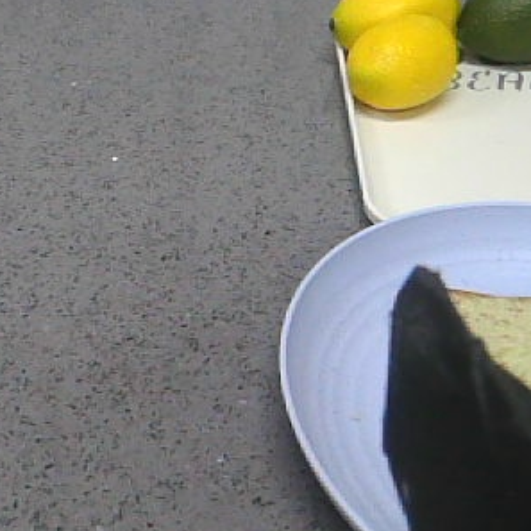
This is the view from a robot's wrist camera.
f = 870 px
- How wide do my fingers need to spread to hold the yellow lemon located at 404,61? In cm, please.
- Close to 6.4cm.
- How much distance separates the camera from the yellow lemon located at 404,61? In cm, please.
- The camera is 52.4cm from the yellow lemon located at 404,61.
